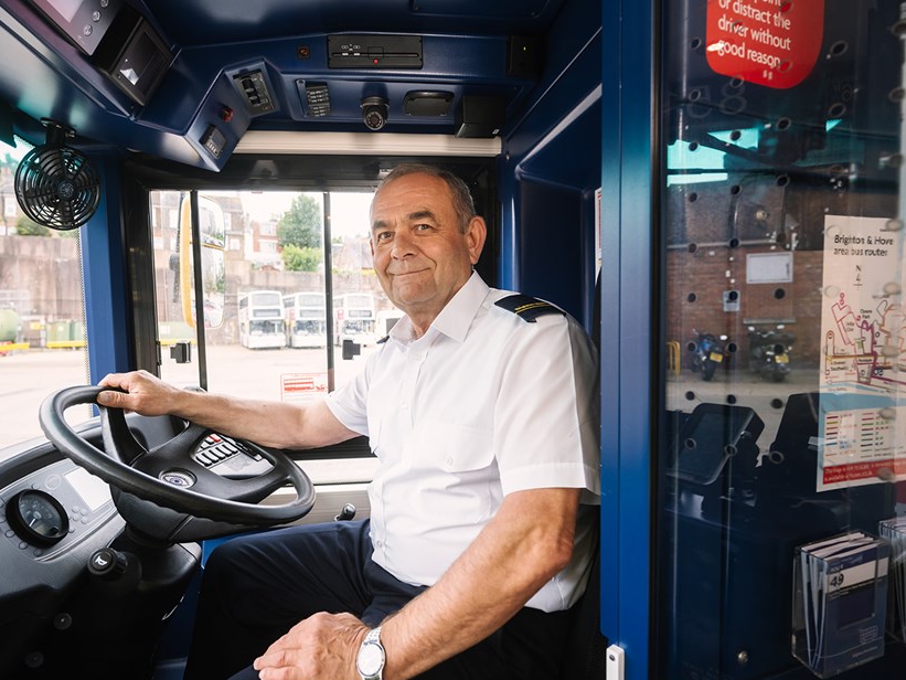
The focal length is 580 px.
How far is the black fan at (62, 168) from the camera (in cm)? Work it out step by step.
Endpoints: (53, 121), (53, 230)
Actual size ≈ 36.0 cm
Size in pixels = 230 − 121 = 109 px
Depth = focal length × actual size ÷ size in pixels = 580 × 36.0 ÷ 109 = 191.6 cm
